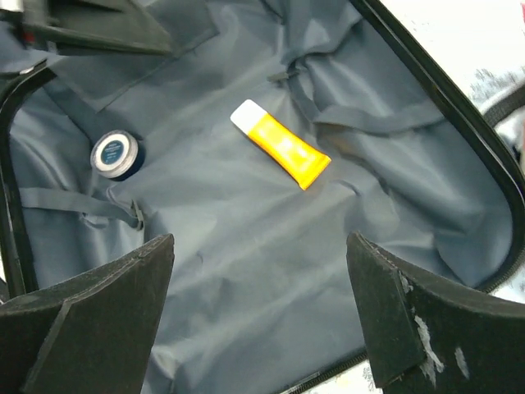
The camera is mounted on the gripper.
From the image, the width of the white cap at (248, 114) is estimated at 4 cm.
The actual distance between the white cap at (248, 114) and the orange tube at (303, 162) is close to 9 cm.
